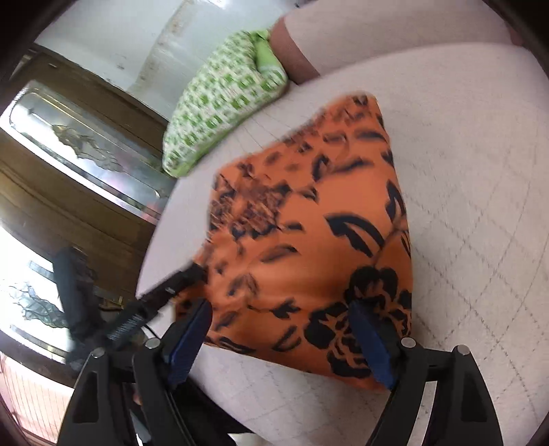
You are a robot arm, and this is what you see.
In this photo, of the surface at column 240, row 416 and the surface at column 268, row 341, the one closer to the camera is the surface at column 268, row 341.
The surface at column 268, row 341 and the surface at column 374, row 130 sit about 8 inches from each other.
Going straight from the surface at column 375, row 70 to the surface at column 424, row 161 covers 10 inches.
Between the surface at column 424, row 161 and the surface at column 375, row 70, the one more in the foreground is the surface at column 424, row 161.
